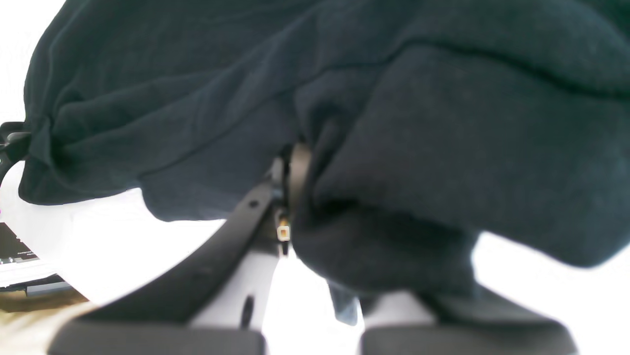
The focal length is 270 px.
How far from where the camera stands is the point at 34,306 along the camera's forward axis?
702 mm

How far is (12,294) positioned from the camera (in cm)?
68.4

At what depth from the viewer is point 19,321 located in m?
0.674

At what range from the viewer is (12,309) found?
26.88 inches

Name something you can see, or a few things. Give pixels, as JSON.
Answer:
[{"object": "T-shirt", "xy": [197, 98]}]

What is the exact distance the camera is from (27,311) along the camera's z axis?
0.697m

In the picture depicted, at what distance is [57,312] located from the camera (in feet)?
2.368

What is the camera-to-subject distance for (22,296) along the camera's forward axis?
0.693 m

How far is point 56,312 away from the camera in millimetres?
723

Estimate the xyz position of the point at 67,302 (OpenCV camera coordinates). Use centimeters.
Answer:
(-67.8, 34.1, 72.8)
